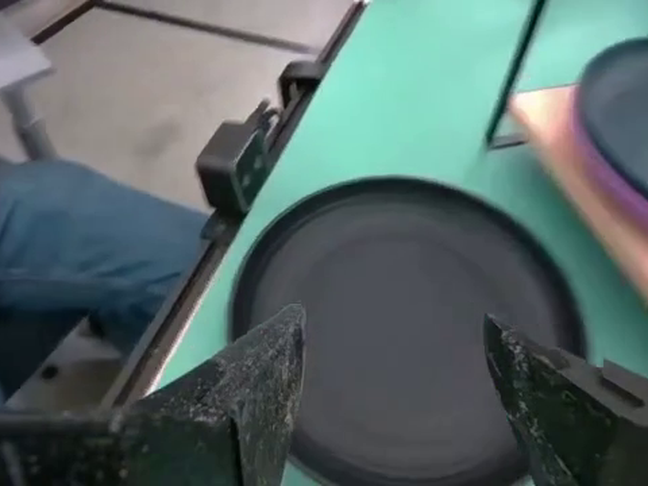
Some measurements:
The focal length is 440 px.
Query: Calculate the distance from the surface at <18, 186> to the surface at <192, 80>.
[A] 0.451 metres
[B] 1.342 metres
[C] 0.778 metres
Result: [B]
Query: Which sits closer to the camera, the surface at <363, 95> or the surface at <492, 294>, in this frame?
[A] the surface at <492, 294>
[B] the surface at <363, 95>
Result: [A]
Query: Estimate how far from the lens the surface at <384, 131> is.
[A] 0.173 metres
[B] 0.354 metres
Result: [B]
